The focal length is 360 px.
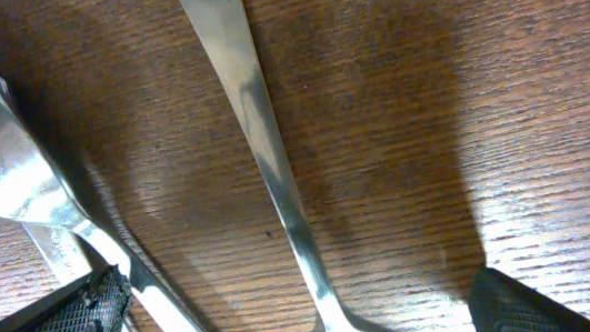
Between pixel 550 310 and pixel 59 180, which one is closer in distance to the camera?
pixel 550 310

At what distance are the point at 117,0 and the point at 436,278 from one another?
10.9cm

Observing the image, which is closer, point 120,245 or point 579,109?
point 579,109

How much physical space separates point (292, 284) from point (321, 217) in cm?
2.3

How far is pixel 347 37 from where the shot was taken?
8.3 centimetres

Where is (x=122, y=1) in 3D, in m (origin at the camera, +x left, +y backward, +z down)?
(0.042, -0.086, -0.040)

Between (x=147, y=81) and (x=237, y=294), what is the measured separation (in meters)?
0.065

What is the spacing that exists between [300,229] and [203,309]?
4.0cm

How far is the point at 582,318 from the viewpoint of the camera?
0.067 m

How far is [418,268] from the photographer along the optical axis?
99 mm

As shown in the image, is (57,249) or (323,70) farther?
(57,249)

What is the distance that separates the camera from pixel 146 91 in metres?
0.092

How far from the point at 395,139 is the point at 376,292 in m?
0.044

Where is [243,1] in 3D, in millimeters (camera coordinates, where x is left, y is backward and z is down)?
(12, -83, -39)

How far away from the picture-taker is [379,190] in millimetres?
94

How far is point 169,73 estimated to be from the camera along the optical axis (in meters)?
0.090

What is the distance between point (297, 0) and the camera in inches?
3.24

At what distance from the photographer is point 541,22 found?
0.078m

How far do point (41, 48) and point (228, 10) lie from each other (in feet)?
0.167

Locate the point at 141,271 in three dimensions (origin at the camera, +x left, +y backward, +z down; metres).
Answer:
(0.045, -0.107, 0.031)

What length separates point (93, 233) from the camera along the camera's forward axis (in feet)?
0.343
